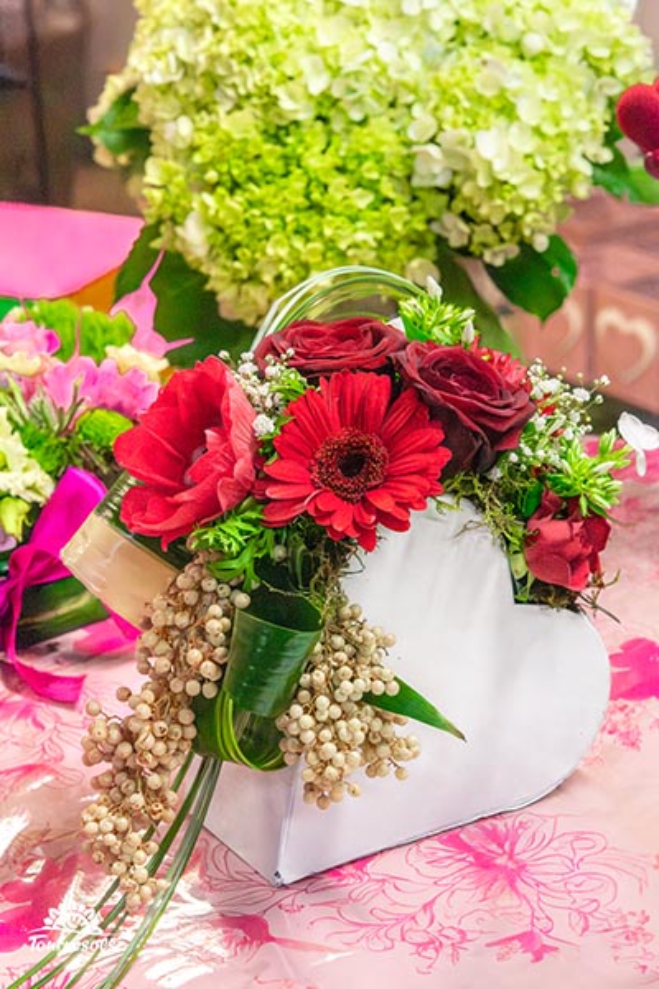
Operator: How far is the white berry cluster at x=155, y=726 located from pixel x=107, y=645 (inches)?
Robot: 12.2 in.
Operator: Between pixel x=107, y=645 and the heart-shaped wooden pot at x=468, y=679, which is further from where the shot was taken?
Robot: Pixel x=107, y=645.
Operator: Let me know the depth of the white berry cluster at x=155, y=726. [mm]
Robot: 896 mm.
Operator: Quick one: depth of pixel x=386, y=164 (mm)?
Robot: 1219 mm.
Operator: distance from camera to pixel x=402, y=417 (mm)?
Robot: 905 mm.
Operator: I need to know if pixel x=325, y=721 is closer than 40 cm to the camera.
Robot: No.
